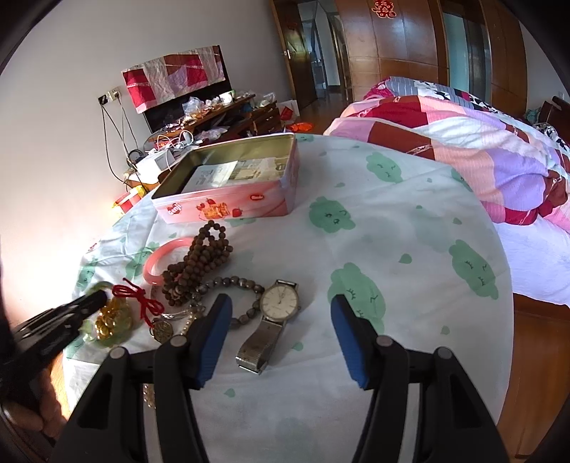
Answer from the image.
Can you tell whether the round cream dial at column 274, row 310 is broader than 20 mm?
yes
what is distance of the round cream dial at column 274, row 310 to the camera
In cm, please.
16.7 cm
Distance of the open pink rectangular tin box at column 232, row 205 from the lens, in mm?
255 mm
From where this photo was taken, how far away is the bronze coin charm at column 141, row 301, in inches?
6.9 in
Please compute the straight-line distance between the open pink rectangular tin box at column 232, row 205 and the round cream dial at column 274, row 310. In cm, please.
14.2 cm
